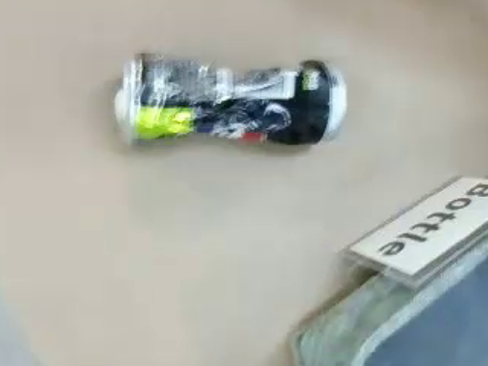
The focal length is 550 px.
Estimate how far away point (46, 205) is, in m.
0.33
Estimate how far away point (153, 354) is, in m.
0.34
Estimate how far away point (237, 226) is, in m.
0.36
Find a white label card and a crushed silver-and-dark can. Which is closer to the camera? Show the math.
White label card: pixel (461, 208), depth: about 34.5 cm
Crushed silver-and-dark can: pixel (170, 96), depth: about 30.3 cm
Compare the depths: 30.3 < 34.5
Answer: crushed silver-and-dark can
